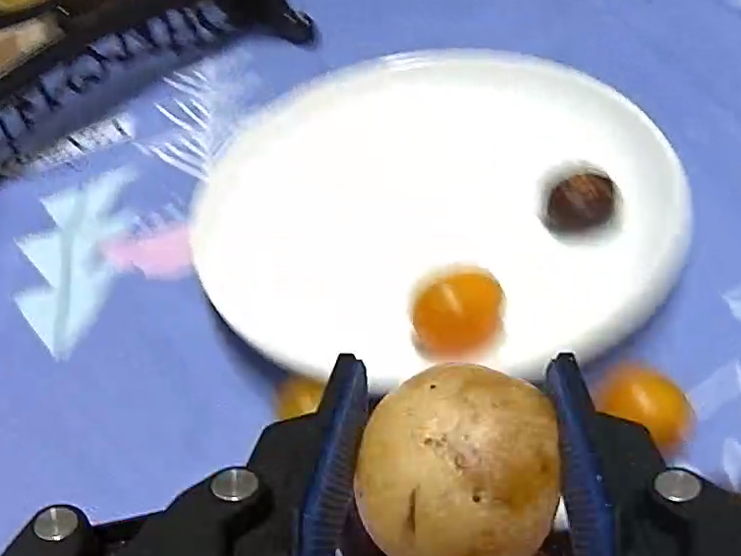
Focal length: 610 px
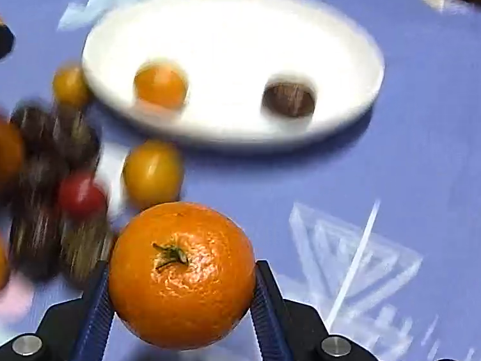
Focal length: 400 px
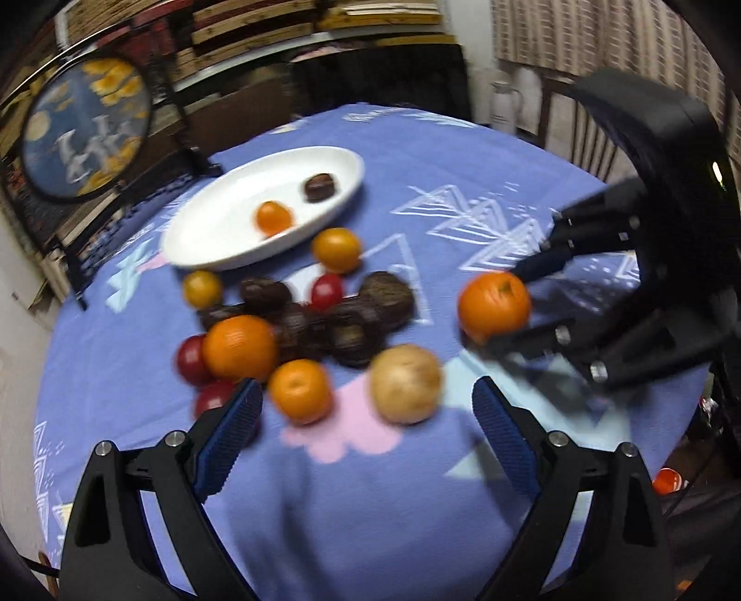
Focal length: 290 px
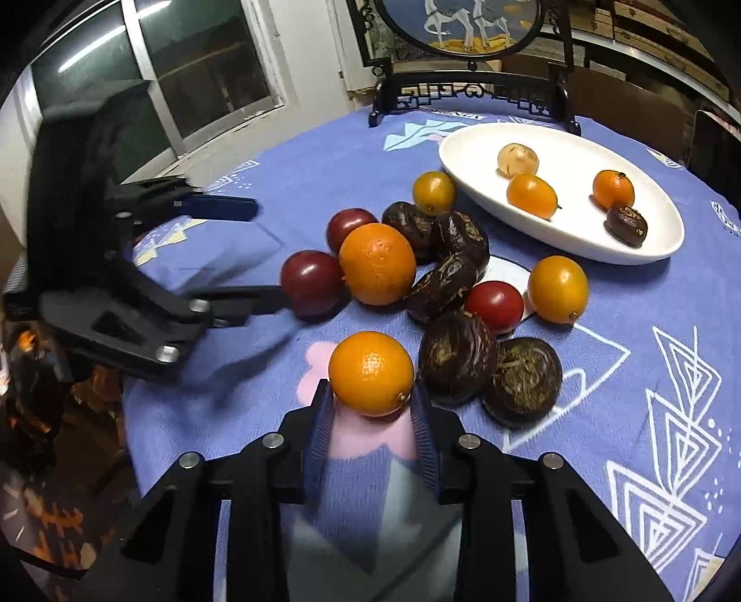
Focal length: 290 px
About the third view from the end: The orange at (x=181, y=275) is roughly 4.2cm across.
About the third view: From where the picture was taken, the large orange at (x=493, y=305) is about 14.0cm away.
